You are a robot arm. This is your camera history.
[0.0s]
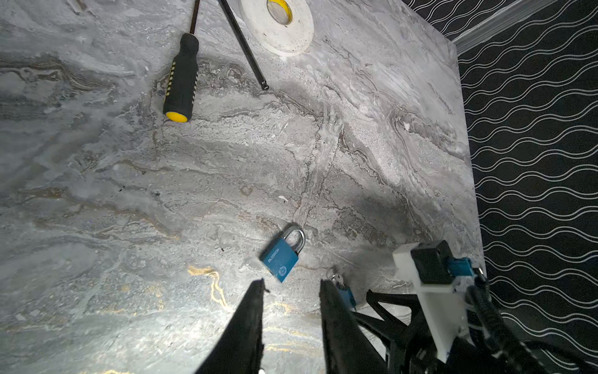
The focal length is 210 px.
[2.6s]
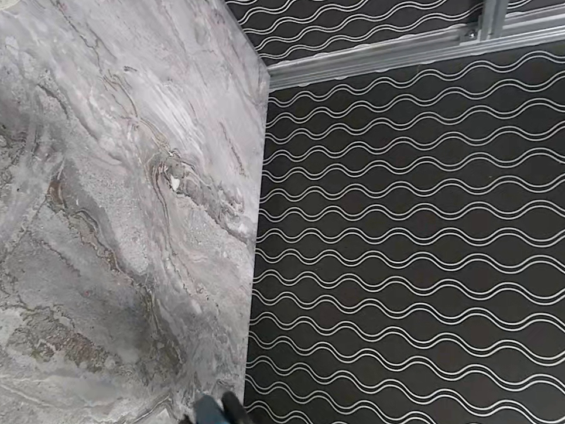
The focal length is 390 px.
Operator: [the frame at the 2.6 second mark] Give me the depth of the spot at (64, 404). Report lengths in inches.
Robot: 13.4 inches
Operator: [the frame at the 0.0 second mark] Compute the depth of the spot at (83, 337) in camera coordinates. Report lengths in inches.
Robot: 6.6 inches
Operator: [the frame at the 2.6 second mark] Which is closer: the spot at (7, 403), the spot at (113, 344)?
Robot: the spot at (7, 403)
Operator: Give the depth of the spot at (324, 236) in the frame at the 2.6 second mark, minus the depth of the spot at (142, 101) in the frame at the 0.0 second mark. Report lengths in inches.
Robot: 23.0 inches
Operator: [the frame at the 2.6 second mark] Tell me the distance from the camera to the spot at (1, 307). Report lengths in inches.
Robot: 11.2 inches
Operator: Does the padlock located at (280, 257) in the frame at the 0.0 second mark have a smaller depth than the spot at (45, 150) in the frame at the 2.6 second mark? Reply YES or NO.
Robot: YES
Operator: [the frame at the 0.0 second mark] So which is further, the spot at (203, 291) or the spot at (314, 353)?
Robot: the spot at (314, 353)
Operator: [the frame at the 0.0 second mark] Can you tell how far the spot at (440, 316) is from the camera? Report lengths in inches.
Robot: 7.6 inches
